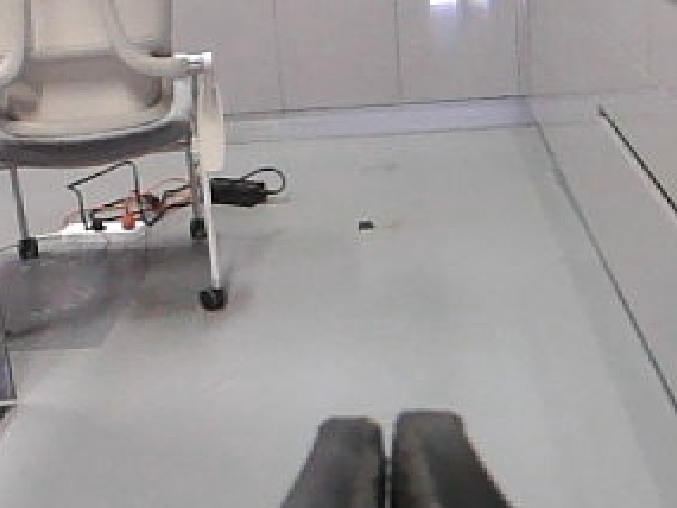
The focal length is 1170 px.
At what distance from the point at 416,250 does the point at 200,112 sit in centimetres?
66.2

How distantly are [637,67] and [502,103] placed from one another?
1987 mm

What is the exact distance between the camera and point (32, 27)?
7.871 feet

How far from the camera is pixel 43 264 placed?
3.02 meters

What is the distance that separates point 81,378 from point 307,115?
177.4 centimetres

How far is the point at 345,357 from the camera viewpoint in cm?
235.9

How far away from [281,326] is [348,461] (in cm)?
242.6

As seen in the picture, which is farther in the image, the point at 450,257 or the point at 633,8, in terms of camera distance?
the point at 450,257

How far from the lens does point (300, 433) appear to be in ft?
6.85

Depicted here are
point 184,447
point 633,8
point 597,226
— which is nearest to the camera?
point 633,8

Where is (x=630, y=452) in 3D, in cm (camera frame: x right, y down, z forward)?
(48.3, 32.8, 194.0)

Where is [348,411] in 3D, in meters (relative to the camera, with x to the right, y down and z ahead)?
(0.018, 0.288, 2.151)

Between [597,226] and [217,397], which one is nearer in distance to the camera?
[217,397]

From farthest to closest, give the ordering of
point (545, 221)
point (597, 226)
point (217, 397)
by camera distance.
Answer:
point (545, 221) → point (597, 226) → point (217, 397)

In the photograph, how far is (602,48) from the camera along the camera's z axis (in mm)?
2275

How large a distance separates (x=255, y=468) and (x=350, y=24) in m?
2.15

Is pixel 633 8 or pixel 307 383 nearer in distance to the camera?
pixel 633 8

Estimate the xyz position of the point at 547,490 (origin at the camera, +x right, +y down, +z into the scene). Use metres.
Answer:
(0.331, 0.374, 1.860)

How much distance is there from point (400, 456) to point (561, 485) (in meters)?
1.83

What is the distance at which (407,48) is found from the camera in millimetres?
3847

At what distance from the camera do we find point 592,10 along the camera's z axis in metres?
2.35

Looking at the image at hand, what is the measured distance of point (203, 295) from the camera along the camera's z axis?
2.67 metres

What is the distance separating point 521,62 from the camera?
3.85m
